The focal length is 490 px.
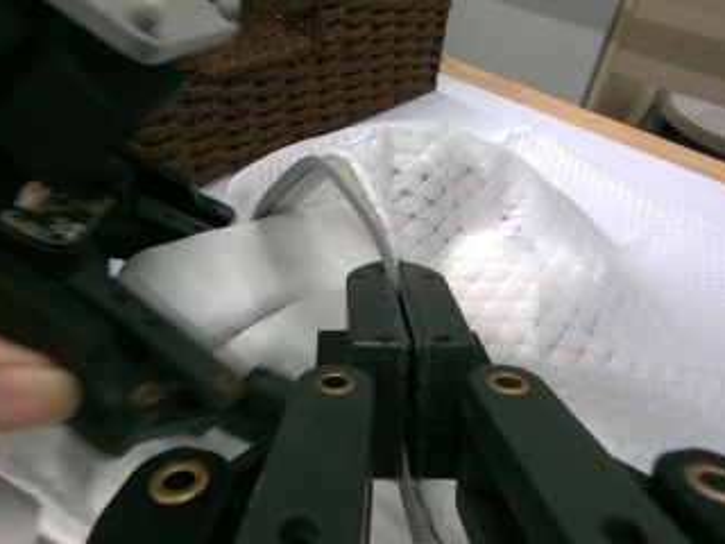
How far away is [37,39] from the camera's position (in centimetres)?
7.2

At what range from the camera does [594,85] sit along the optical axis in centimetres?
132.2

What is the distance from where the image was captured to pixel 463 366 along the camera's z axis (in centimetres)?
9.7

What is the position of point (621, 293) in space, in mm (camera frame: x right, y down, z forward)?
(126, 10, 242)

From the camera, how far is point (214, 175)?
0.306m

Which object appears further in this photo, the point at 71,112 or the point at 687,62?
the point at 687,62

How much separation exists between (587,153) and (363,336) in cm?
32.9

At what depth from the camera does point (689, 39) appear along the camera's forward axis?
1151 millimetres

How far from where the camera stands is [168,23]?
0.250 feet

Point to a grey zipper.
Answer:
[345,193]

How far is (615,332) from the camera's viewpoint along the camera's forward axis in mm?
223

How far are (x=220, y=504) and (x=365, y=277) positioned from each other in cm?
7.5

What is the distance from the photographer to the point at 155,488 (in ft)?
0.217

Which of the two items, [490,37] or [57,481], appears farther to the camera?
[490,37]

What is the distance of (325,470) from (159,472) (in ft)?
0.078

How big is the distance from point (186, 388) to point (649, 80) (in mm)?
1453

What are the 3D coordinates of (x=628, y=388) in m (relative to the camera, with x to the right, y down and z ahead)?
(0.110, 0.048, 0.207)

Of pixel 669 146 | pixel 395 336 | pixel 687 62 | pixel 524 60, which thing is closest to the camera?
pixel 395 336
